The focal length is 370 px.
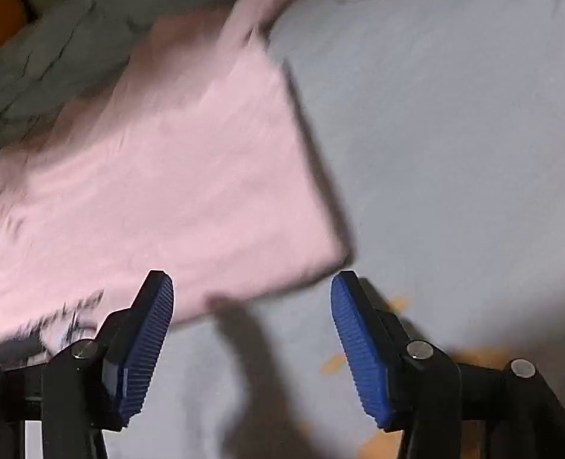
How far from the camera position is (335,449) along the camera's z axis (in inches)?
3.97

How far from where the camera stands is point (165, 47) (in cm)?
34.4

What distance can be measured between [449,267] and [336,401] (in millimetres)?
57

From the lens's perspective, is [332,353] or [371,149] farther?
[371,149]

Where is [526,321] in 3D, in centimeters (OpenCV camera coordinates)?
(7.6, 3.1, 9.3)

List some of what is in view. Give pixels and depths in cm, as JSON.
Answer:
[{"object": "bed", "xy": [520, 141], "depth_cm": 12.4}]

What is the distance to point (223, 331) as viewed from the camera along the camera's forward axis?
5.53 inches

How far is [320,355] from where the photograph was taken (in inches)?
4.70

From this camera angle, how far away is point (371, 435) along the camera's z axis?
99mm

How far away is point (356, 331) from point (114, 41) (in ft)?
2.16

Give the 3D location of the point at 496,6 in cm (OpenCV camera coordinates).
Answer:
(13.7, -13.0, 16.6)

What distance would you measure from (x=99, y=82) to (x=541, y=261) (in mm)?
691

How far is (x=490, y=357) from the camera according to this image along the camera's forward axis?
0.09 m

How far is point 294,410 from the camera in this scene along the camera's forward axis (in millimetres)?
112

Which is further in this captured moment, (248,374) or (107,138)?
(107,138)

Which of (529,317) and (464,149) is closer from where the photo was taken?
(529,317)

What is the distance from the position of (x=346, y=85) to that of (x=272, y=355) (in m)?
0.15

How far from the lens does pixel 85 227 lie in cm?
23.4
